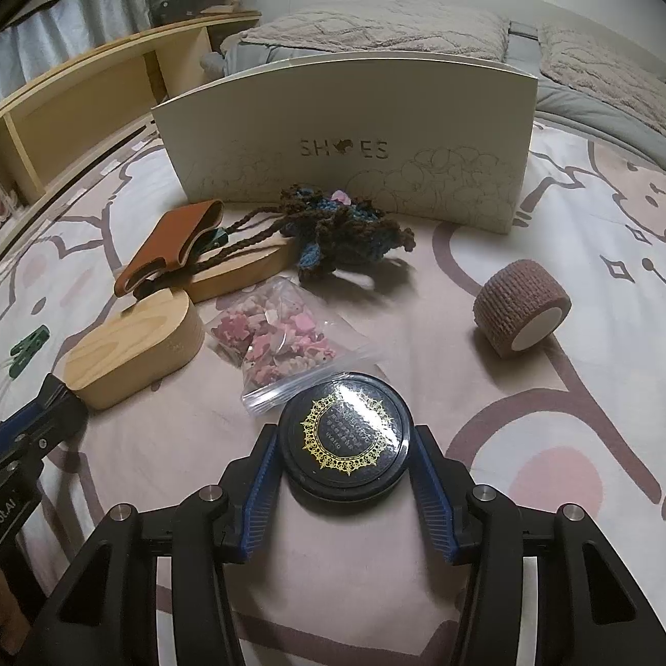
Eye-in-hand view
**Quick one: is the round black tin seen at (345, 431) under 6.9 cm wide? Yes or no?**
Yes.

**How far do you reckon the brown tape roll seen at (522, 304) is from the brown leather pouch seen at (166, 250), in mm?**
174 mm.

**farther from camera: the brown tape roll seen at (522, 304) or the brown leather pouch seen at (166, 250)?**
The brown leather pouch.

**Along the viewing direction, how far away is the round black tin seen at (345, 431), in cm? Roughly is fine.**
10 cm.

